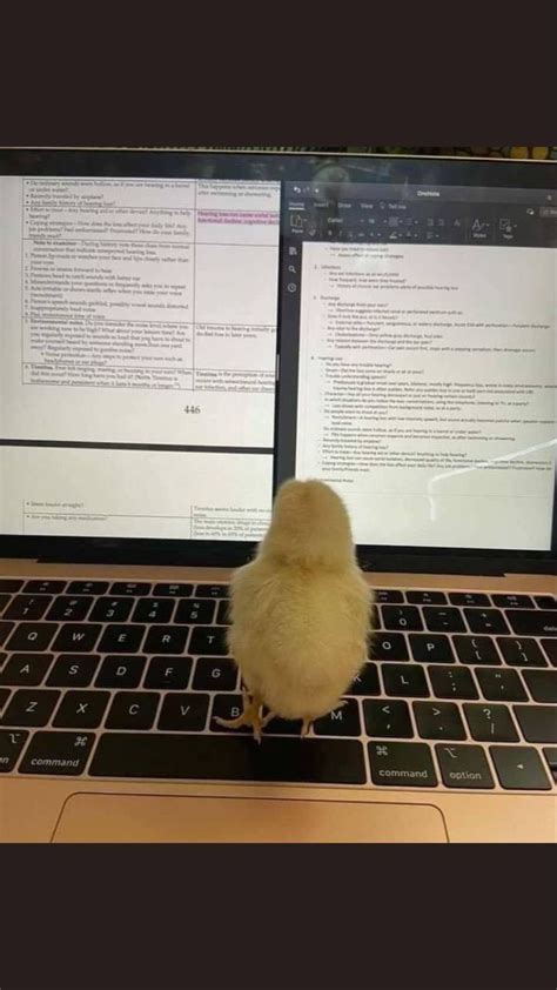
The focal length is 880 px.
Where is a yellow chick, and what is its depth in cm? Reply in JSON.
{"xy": [300, 610], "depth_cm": 27.1}
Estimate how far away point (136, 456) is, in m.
0.404
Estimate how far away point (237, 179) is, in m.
0.383
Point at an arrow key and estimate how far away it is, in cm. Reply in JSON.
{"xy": [519, 768], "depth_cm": 29.8}
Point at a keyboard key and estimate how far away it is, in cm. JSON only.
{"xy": [228, 758], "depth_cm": 29.6}
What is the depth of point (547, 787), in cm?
29.2
